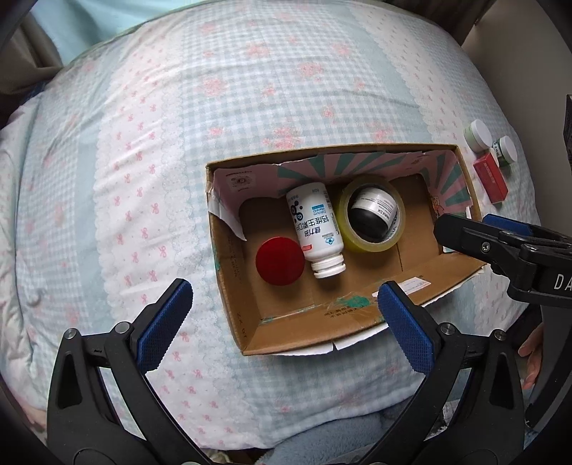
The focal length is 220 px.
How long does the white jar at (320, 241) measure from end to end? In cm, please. 10.6 cm, roughly.
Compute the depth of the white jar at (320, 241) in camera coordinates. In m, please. I'd estimate 0.236 m.
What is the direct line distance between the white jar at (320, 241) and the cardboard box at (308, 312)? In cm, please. Approximately 8.5 cm.
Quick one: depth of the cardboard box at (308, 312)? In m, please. About 0.239 m from the camera.
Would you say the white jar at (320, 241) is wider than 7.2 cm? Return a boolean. False
